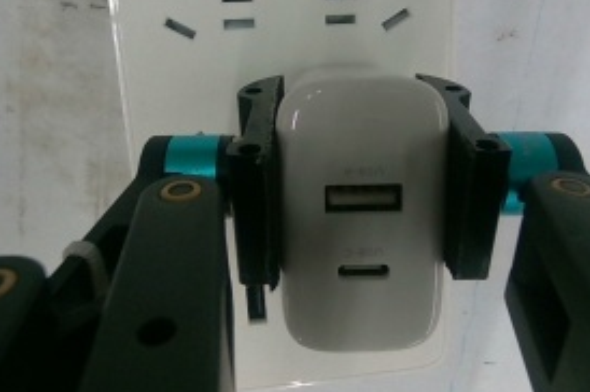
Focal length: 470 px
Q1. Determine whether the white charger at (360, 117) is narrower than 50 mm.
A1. Yes

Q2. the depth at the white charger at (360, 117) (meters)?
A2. 0.087 m

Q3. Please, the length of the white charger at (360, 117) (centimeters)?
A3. 5.8 cm

